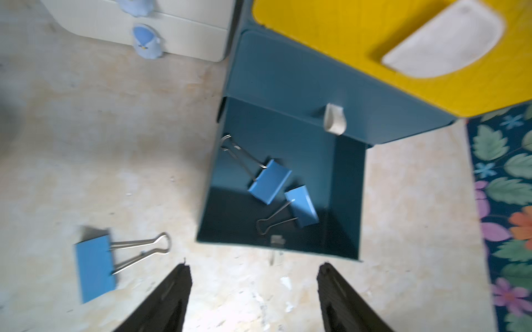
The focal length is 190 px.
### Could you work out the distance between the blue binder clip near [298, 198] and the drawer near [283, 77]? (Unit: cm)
16.3 cm

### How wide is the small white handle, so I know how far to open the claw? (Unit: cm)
1.8 cm

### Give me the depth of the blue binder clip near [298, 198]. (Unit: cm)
25.9 cm

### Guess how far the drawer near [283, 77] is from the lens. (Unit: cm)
13.9 cm

